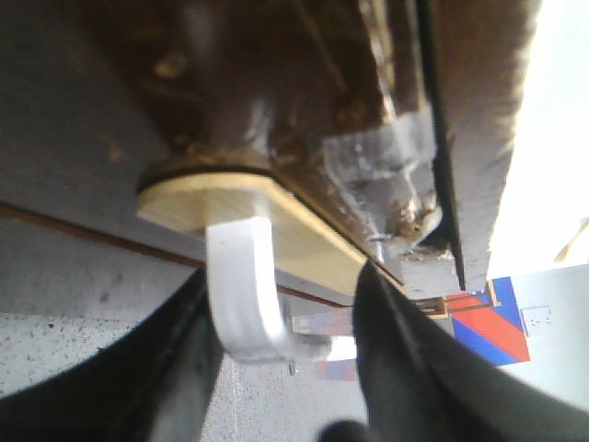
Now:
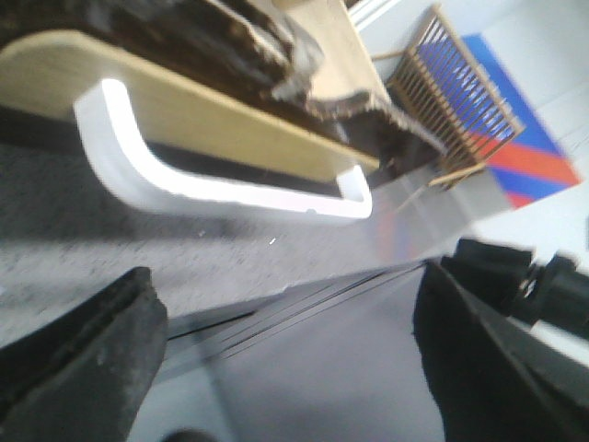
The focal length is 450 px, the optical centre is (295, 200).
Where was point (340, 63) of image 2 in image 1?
hidden
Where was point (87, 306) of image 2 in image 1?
on the gripper
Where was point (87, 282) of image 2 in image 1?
out of view
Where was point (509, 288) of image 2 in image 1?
out of view
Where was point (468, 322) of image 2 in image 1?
on the gripper
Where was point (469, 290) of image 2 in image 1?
out of view
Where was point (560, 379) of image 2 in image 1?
on the gripper
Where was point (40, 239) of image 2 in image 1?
out of view
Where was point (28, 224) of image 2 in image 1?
out of view
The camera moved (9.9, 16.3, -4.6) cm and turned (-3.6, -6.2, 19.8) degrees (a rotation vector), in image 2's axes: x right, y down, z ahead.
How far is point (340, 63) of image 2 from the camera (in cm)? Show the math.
In image 1: hidden, so can't triangulate
Estimated depth ≈ 34.0 cm
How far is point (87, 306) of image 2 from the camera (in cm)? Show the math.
In image 1: it moves with the camera, so can't triangulate
Estimated depth ≈ 8.6 cm
